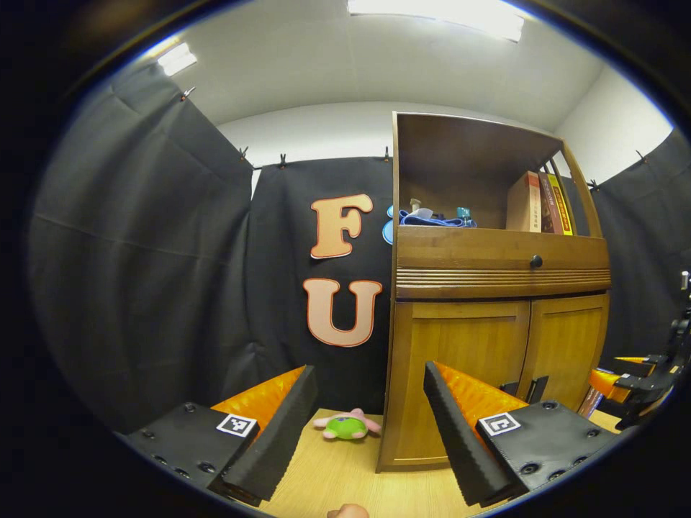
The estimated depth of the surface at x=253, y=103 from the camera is 194.3 cm.
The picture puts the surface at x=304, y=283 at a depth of 95.7 cm.
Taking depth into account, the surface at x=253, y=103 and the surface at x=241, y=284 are 249.2 cm apart.
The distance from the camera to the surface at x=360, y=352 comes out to 85.0 cm.
